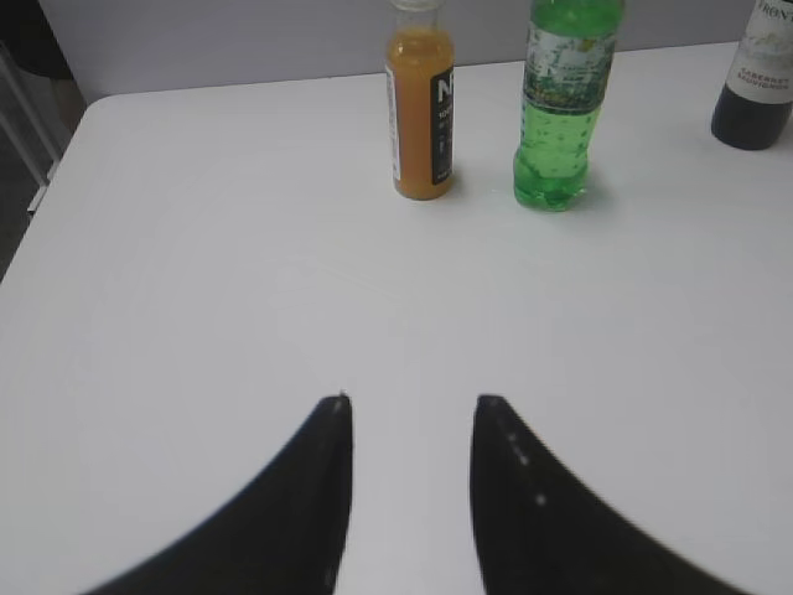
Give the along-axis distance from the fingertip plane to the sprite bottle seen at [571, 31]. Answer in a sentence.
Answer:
In the pointing direction, the distance still to close between the jaws and the sprite bottle seen at [571, 31] is 304 mm.
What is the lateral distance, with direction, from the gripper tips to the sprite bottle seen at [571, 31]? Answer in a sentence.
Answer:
The lateral move that lines the hand up with the sprite bottle seen at [571, 31] is 101 mm right.
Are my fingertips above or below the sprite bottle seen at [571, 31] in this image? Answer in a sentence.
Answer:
The fingertips appear below the sprite bottle seen at [571, 31] in the image.
